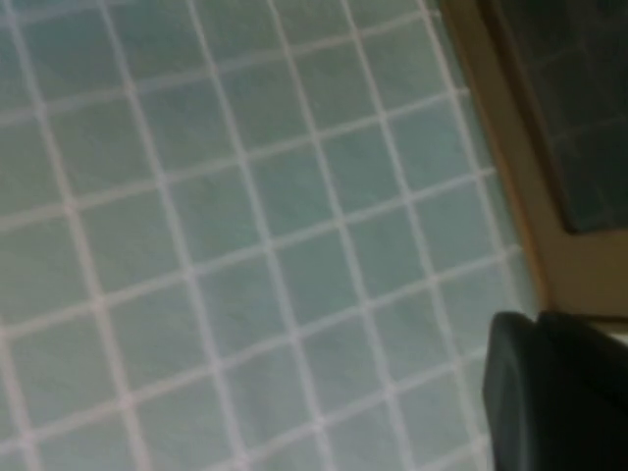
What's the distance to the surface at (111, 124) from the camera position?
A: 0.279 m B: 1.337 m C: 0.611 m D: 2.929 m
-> A
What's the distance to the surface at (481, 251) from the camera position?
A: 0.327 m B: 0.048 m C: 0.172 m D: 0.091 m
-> A
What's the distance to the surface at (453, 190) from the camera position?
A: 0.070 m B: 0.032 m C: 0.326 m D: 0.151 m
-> C
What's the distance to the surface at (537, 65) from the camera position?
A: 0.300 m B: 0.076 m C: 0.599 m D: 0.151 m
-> A
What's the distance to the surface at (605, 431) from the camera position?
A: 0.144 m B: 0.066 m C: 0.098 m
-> B
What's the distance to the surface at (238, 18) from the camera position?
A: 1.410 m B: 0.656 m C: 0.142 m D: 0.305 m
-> D
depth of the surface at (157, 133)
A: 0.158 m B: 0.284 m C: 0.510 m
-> B
